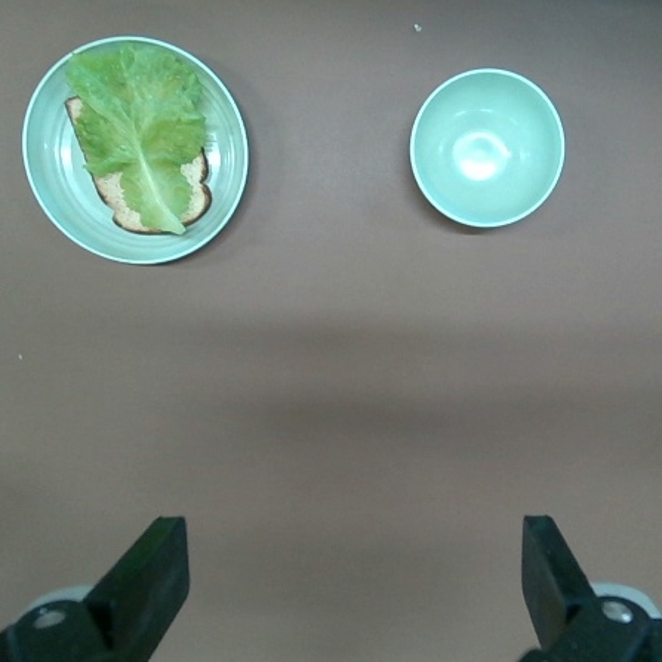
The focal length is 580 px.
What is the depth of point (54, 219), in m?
0.514
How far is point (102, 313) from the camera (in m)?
0.557
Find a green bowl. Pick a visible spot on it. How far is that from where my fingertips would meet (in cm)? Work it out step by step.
Where the fingertips would meet: pixel (356, 529), depth: about 16.4 cm
Green bowl: pixel (487, 139), depth: about 53.5 cm
Ahead = object depth - fingertip depth = 53.5 - 16.4 = 37.1 cm
Right of the fingertips: about 9.9 cm
Down from the fingertips: about -22.4 cm
Straight-line distance = sqrt(ahead^2 + right^2 + down^2) = sqrt(37.1^2 + 9.9^2 + (-22.4)^2) = 44.5 cm
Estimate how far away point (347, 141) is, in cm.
54.5
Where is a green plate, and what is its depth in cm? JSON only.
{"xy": [64, 187], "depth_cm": 52.4}
